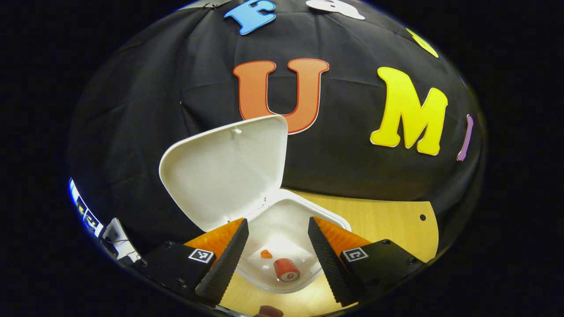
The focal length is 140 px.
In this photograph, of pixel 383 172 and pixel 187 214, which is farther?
pixel 383 172

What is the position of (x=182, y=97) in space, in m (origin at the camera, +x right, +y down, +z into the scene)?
(-0.415, -0.309, 0.425)

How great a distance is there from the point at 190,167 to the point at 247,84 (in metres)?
0.378

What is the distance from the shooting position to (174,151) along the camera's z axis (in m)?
0.096

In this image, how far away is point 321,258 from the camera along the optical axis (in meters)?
0.087

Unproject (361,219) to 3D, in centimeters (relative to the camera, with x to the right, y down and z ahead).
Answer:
(32.5, 26.7, 46.3)

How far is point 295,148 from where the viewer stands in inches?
17.51

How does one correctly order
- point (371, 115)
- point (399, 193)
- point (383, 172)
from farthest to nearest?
1. point (399, 193)
2. point (383, 172)
3. point (371, 115)

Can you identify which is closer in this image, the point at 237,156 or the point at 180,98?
the point at 237,156

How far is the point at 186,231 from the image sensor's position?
601 mm

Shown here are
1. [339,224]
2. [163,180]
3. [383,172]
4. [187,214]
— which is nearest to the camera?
[163,180]

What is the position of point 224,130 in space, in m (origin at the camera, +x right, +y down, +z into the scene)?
(-0.056, -0.036, 0.130)

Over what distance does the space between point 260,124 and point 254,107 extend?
284 mm

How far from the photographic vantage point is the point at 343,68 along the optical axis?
0.917 feet

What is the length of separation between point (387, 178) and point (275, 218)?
0.430 m

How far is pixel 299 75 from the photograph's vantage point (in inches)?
12.93

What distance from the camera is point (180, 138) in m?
0.497

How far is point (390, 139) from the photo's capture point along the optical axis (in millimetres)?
326

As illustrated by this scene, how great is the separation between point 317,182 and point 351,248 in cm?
45.1

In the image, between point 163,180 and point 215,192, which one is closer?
point 163,180

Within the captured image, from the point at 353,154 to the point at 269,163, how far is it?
0.993 ft

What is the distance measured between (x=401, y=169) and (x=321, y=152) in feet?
1.024

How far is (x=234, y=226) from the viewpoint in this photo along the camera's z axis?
0.117m
